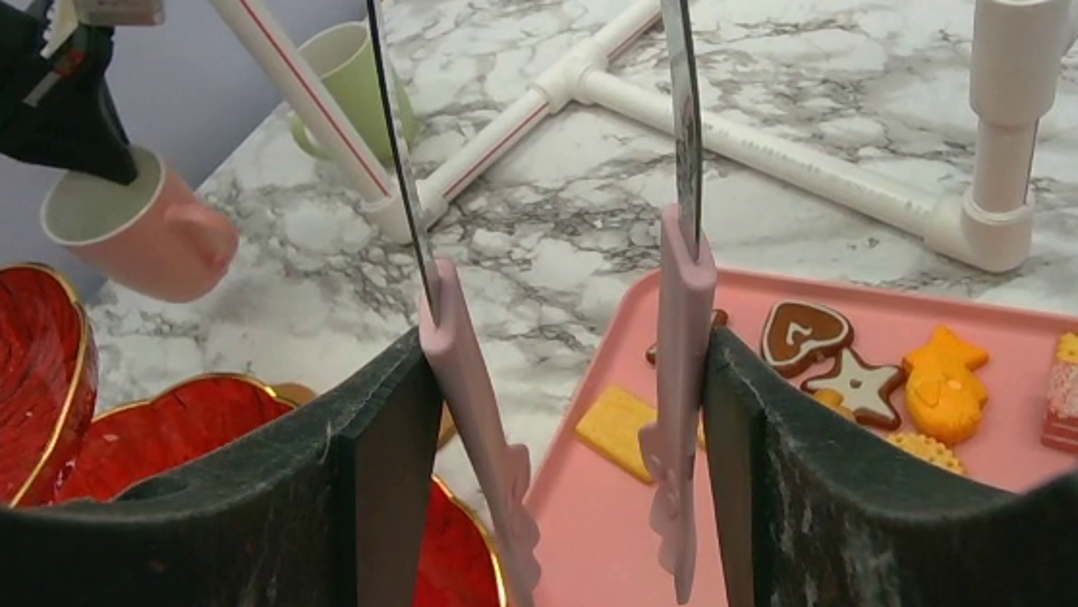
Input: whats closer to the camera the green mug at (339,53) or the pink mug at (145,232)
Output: Closer: the pink mug
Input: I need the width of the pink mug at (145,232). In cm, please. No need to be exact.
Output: Maybe 8 centimeters.
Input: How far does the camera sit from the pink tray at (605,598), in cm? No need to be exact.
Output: About 36 centimeters from the camera.
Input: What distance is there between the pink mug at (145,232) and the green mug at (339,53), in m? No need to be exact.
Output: ~0.24 meters
